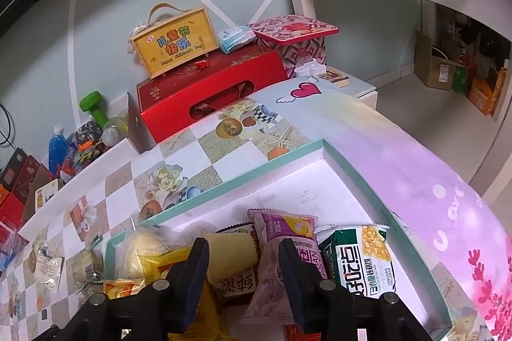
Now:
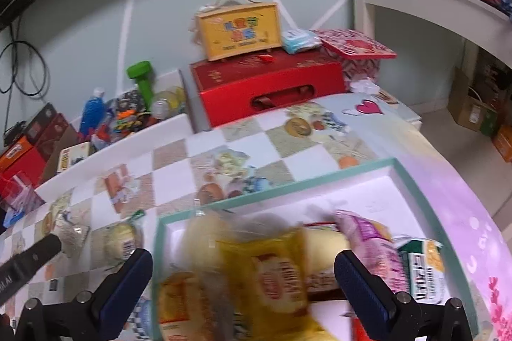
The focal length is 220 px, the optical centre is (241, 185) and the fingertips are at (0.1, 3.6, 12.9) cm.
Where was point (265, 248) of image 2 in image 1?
[168, 259]
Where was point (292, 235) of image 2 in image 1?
[194, 243]
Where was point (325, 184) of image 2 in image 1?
[250, 181]
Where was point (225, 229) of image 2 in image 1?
[152, 243]
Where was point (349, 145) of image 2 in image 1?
[279, 134]
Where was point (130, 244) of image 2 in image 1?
[90, 267]
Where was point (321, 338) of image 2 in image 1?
out of view
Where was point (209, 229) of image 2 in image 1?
[136, 245]
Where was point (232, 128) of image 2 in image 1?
[169, 143]
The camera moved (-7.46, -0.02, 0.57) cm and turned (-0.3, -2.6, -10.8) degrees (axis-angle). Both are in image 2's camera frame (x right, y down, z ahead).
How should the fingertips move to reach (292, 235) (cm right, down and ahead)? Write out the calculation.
In image 1: (194, 243)
Lens distortion: small
Corrected for the turn = (194, 243) rotated by (0.3, 2.6, 10.8) degrees = (195, 232)
Shift in x = 195 - 292 = -97 px
Pixels from centre = 195 - 241 = -46 px
Depth = (focal length * move right - pixels from centre * move ahead) / shift = (220 * (-7.46) - (-46) * 0.57) / (-97) = (-1641.2 - (-26.22)) / (-97) = -1614.98 / (-97) = 16.6 cm
Right of the camera: about 4.0 cm
Down from the camera: about 3.9 cm
From the fingertips = (right, down, depth) - fingertips = (4.0, 3.9, 16.6) - (0.1, 3.6, 12.9) = (3.9, 0.3, 3.7) cm
Between the fingers? no
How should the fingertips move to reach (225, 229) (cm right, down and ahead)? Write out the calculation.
In image 1: (152, 243)
Lens distortion: too large to triangulate
Depth by eye: about 19.1 cm
Right of the camera = (x - centre x) * depth / focal length = (225 - 241) * 19.1 / 220 = -1.4 cm
Down from the camera = (y - centre y) * depth / focal length = (229 - 185) * 19.1 / 220 = 3.8 cm
From the fingertips = (right, down, depth) - fingertips = (-1.4, 3.8, 19.1) - (0.1, 3.6, 12.9) = (-1.5, 0.2, 6.2) cm
Between the fingers? no
